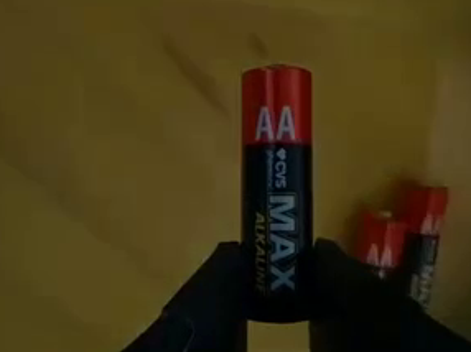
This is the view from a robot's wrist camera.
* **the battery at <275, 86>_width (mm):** 12
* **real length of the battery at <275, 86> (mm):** 46
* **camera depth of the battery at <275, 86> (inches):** 3.9
